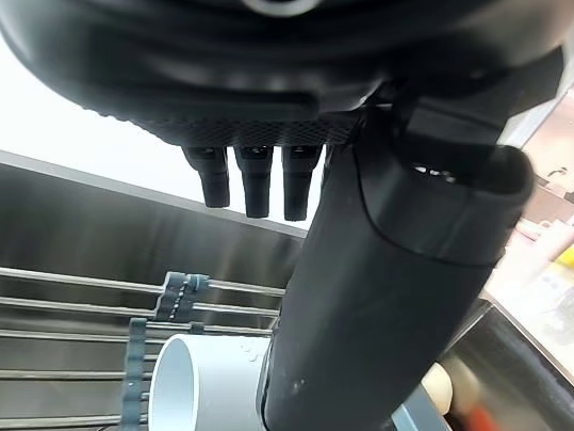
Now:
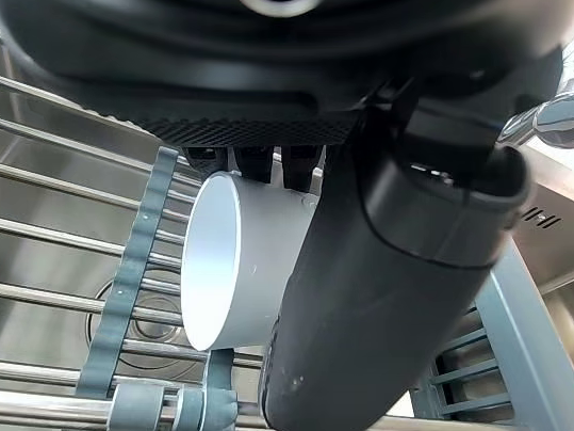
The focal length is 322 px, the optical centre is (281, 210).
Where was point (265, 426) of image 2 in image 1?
out of view
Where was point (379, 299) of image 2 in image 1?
on the gripper
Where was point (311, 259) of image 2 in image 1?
on the gripper
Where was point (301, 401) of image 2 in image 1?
on the gripper
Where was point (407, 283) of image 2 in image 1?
on the gripper
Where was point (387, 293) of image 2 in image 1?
on the gripper
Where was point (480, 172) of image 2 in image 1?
on the gripper
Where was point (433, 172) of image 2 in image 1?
on the gripper
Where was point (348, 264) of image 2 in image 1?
on the gripper
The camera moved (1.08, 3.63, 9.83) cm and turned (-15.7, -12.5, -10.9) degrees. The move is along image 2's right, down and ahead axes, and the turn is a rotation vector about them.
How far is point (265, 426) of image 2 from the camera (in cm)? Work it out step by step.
In image 1: out of view, so can't triangulate
Depth by eye ≈ 11.9 cm
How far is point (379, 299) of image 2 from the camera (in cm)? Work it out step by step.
In image 1: it moves with the camera, so can't triangulate
Depth by eye ≈ 6.9 cm
